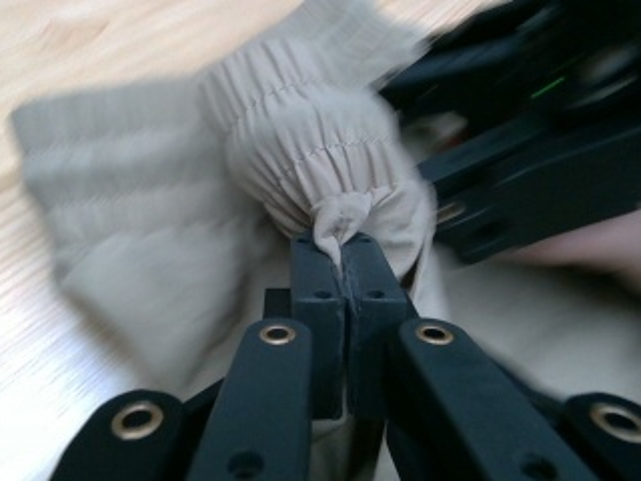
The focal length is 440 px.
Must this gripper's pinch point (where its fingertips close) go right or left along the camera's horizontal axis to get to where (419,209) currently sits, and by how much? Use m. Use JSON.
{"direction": "right", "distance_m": 0.025}

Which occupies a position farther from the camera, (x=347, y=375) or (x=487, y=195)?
(x=487, y=195)

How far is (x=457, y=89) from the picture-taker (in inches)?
6.36

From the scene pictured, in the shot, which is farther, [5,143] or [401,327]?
[5,143]

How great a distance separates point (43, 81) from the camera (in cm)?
19.4

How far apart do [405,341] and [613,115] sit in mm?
71

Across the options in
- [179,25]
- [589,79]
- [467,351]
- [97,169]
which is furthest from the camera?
[179,25]

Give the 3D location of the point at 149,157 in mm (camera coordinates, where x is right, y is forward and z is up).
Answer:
(-70, 171, 34)

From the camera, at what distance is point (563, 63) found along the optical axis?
113 millimetres

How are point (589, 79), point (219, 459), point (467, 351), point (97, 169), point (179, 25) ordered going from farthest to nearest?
point (179, 25), point (97, 169), point (589, 79), point (467, 351), point (219, 459)

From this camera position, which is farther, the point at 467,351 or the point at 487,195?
the point at 487,195

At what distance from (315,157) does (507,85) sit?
80 mm

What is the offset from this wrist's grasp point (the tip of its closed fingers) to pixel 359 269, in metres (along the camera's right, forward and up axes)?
(0.007, -0.023, 0.002)

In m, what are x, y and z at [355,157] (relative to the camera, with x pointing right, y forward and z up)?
(0.009, 0.115, 0.022)

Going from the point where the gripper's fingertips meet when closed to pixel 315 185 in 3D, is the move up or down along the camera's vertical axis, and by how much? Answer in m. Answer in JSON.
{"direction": "up", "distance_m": 0.022}

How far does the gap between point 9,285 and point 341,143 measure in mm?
121

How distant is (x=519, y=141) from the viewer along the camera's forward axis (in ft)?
0.346

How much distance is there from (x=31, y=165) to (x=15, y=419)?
94 mm

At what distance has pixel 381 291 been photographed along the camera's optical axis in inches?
3.25

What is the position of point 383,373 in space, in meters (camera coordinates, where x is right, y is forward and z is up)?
(0.011, 0.080, -0.024)

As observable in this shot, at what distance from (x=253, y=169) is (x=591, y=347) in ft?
0.501

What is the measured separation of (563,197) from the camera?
10.3 cm

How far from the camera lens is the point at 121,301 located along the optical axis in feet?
0.428

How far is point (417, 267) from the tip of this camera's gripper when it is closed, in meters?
0.026

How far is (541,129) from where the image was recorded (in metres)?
0.105

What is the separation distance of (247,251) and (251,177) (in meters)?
0.047

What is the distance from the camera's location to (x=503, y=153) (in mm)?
107
